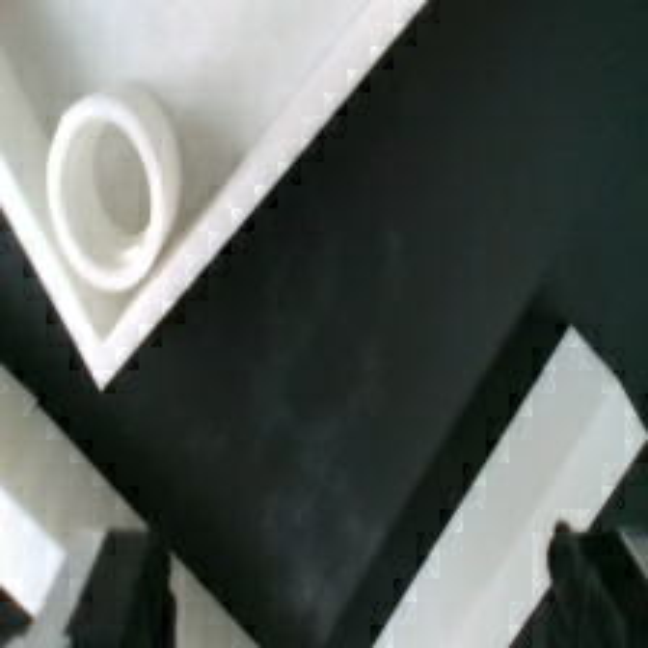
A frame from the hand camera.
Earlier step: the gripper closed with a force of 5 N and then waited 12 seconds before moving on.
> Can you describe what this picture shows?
A white ring sits in the corner of a white tray on a dark surface, with other pale objects nearby and dark gripper fingers at the bottom edge.
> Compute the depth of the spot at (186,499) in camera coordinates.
I'd say 18.6 centimeters.
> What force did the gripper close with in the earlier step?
The gripper closed with a force of 5 N.
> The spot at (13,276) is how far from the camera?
Roughly 16.2 centimeters.
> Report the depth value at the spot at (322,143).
The camera is 16.3 centimeters from the spot at (322,143).
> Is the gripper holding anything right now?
No, there is nothing between the gripper's dark fingers.
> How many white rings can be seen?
There is one white ring.
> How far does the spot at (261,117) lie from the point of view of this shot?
15.7 centimeters from the camera.
